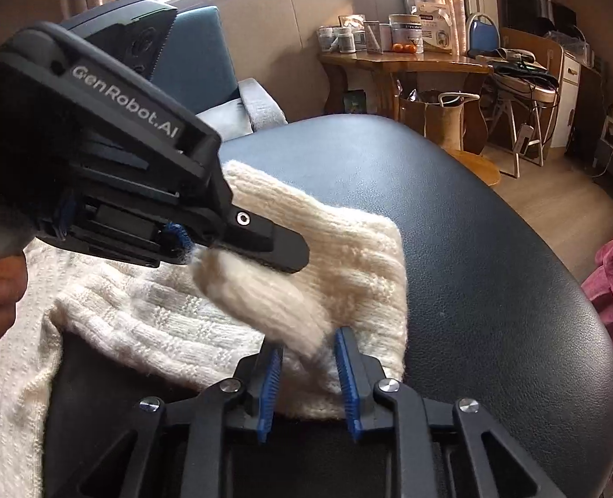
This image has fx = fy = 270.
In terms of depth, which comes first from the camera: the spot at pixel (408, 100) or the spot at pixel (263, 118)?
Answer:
Should be the spot at pixel (263, 118).
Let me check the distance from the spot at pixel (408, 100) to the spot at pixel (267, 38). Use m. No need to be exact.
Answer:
Straight line: 0.67 meters.
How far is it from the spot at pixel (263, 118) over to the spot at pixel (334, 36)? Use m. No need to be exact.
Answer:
Somewhere around 0.71 meters.
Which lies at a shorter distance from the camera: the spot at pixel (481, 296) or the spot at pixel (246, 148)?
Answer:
The spot at pixel (481, 296), it seems.
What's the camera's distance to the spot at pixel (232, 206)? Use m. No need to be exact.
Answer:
It's roughly 0.10 meters from the lens.
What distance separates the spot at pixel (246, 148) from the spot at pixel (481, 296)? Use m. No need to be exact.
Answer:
About 0.34 meters apart.
